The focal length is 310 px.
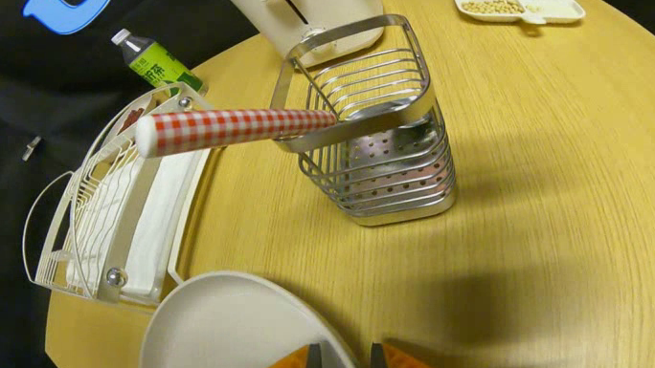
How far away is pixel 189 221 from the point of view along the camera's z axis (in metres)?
0.289

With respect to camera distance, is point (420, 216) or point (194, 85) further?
point (194, 85)

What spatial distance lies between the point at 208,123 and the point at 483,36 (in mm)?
299

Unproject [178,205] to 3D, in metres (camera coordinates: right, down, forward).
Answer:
(-0.150, 0.020, 0.291)

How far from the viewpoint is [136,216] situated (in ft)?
0.740

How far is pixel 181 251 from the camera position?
10.64 inches

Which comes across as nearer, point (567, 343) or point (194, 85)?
point (567, 343)

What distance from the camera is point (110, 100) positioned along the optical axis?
73.5 centimetres

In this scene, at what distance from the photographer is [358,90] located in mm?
287

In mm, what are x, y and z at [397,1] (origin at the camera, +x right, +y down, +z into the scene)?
(103, -340, 410)

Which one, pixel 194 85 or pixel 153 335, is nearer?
pixel 153 335

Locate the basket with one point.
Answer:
[384,146]

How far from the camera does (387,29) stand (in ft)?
1.143

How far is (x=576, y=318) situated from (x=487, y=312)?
4.9 cm

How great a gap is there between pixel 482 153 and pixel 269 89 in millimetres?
289

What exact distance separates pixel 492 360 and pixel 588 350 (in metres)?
0.052

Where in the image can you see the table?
(586, 155)

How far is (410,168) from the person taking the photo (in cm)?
15.1

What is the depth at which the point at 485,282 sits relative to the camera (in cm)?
13.8
